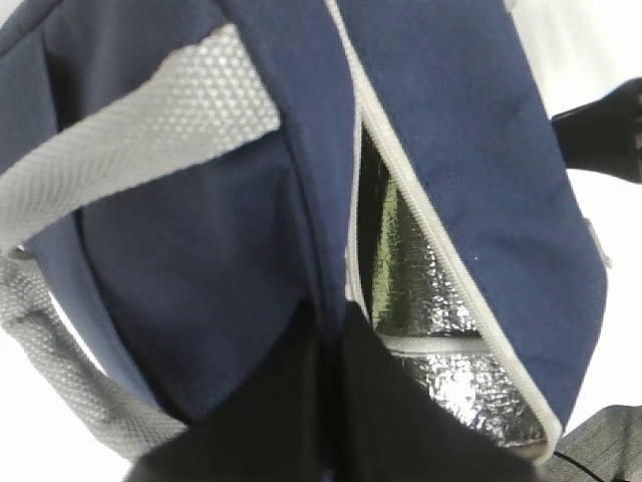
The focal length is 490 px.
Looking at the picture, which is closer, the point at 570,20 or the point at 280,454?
the point at 280,454

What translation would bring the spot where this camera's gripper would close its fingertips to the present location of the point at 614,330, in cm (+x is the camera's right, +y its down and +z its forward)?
(22.6, 5.1, 26.7)

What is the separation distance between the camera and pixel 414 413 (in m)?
0.07

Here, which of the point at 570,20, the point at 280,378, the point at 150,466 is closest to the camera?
the point at 150,466

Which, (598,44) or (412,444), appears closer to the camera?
(412,444)

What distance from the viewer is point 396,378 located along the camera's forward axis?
8.3 centimetres

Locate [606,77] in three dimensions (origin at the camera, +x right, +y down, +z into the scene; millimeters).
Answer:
(222, -114, 388)

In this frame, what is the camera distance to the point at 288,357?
8.8cm

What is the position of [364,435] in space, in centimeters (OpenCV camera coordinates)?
(0.6, 2.8, 6.6)

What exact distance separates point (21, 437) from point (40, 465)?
18mm

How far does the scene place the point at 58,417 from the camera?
0.26 metres

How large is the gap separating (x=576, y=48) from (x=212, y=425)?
40.7 centimetres

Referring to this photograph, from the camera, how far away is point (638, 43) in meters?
0.41

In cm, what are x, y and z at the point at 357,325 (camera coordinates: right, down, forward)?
(0.8, 2.1, 10.2)

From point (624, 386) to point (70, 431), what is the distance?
39.0 centimetres

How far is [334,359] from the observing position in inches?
3.80

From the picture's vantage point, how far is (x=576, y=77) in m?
0.38

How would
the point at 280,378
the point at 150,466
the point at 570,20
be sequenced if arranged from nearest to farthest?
1. the point at 150,466
2. the point at 280,378
3. the point at 570,20

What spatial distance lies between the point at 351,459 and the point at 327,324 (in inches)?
1.35

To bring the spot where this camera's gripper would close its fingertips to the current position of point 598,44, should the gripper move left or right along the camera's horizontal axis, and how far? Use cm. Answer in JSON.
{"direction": "right", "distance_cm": 21.3}

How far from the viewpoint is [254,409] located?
72mm

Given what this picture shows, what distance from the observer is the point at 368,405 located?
0.07m

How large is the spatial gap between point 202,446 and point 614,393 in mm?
417

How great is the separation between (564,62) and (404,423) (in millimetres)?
380

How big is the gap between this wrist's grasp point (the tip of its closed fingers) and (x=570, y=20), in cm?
36.7

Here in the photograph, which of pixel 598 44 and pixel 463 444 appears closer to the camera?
pixel 463 444

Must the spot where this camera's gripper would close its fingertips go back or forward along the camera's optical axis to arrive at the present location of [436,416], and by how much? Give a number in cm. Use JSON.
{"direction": "back", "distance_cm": 4.9}
